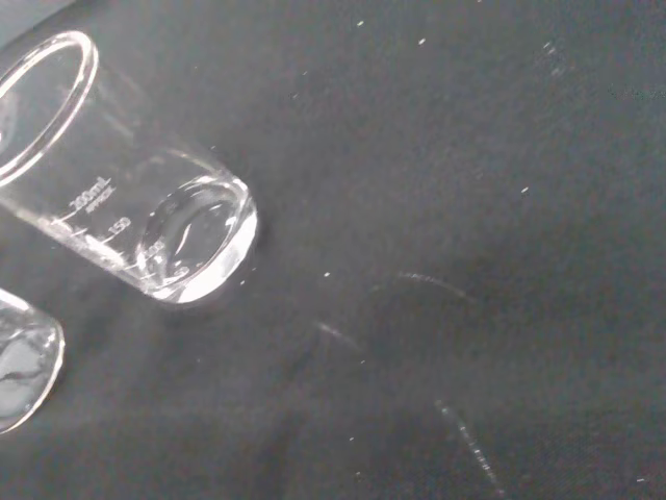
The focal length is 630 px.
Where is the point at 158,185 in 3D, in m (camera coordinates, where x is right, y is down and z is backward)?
(-0.066, -0.024, -0.239)

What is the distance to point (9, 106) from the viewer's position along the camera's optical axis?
0.827 feet

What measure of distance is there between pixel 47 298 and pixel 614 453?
11.11 inches

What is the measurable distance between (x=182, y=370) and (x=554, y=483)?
150mm

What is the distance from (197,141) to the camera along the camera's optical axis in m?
0.338

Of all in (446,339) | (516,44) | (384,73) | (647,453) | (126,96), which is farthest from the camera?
(384,73)

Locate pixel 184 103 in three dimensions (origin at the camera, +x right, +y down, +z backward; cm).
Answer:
(-8.6, -8.4, -36.4)

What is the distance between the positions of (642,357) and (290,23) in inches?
10.10

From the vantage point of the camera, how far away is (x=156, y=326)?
280 millimetres

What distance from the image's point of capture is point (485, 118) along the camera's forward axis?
24.3 cm

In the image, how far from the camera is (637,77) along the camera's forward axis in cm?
21.7

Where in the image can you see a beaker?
(125, 208)

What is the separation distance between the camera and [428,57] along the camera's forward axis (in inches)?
10.89

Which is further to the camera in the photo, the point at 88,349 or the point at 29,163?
the point at 88,349

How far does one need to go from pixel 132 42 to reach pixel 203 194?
0.236 metres

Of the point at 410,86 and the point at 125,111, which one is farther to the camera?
the point at 410,86

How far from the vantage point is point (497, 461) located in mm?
176

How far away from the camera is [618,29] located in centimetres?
23.2
